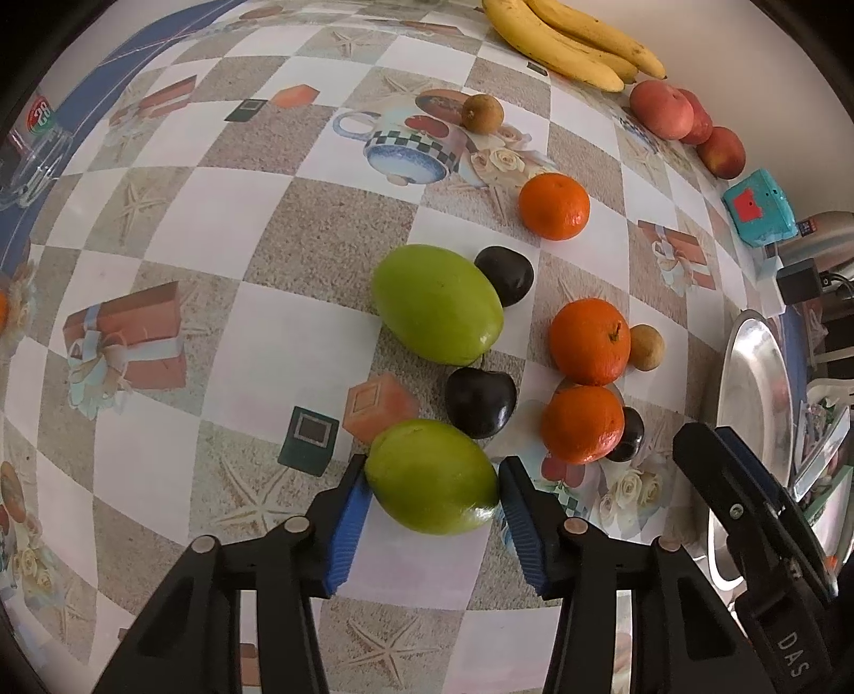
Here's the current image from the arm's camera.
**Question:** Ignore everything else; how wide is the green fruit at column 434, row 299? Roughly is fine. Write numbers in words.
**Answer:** five centimetres

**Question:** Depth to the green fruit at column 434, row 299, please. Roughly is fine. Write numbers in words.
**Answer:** eleven centimetres

